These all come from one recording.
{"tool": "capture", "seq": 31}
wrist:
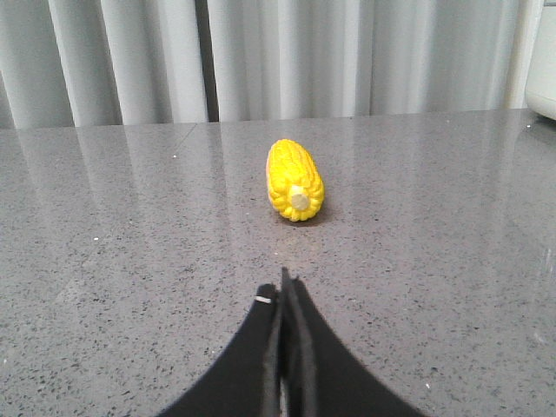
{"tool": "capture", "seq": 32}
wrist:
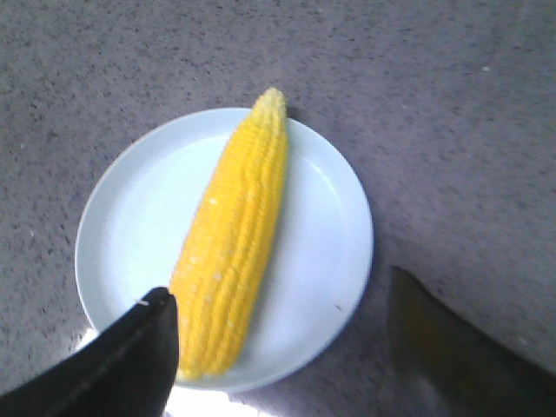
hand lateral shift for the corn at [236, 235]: 1.0 inches left
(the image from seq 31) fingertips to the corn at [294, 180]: 9.8 inches
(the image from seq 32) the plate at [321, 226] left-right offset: 1.0 inches right
